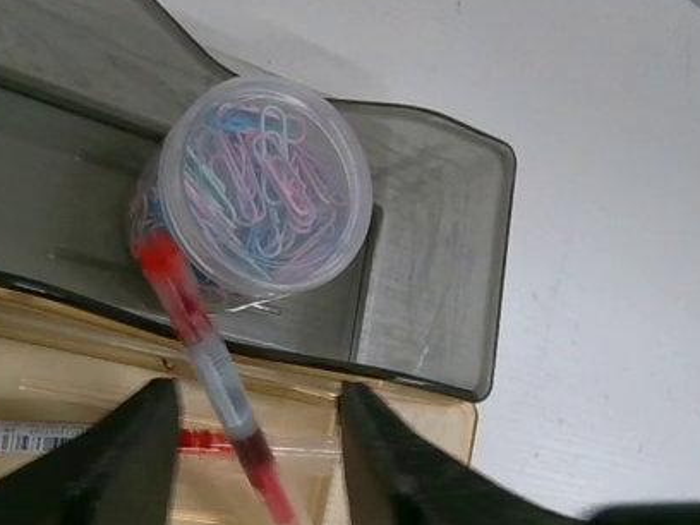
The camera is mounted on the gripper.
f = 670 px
Input: In this picture, how far from the camera is pixel x=637, y=33? Answer in inches. Number only.
Output: 13.8
Input: Which would the camera see as farther away: pixel x=594, y=146 or pixel x=143, y=151?
Output: pixel x=594, y=146
Input: please estimate depth for pixel x=555, y=309
Answer in inches. Number only.
Output: 12.1
Input: From the camera's point of view, is pixel x=409, y=136 more than 20 inches away?
Output: no
Input: how far away is pixel x=409, y=136 from pixel x=555, y=309
Answer in inches. Number only.
Output: 5.4
Input: Depth of pixel x=378, y=340 from the viewer? Answer in inches. Number only.
Output: 9.8
